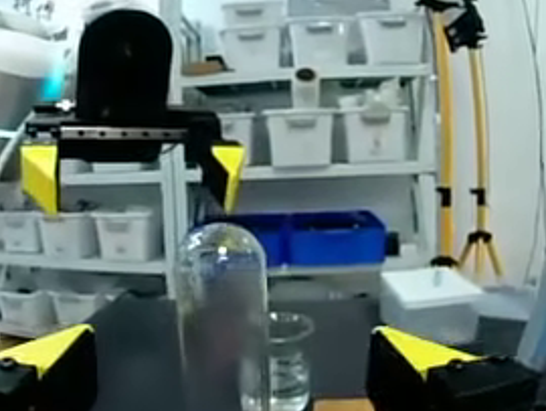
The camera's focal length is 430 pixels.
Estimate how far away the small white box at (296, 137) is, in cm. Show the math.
Actual size ≈ 25.5 cm
Opposite edges: (269, 139), (331, 136)
Apparent size = √((331 - 269)² + (139 - 136)²) = 62 px
Depth = focal length · actual size / apparent size = 430 · 25.5 / 62 = 176.9 cm
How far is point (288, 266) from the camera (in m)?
1.762
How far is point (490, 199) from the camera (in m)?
2.116
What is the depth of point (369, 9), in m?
2.197
